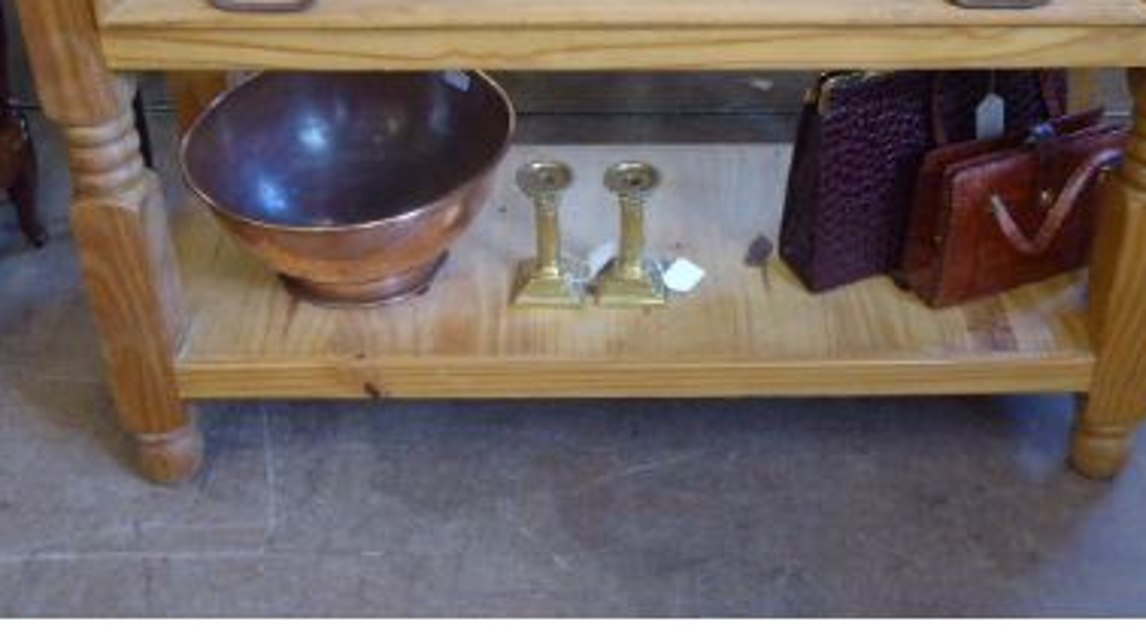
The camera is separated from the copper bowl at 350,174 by 2464 millimeters.
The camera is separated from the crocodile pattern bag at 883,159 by 2273 millimeters.
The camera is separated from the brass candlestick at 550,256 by 2325 millimeters.
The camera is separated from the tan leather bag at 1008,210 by 2255 millimeters.
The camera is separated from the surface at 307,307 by 2314 millimeters.
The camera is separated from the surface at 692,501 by 2305 millimeters.
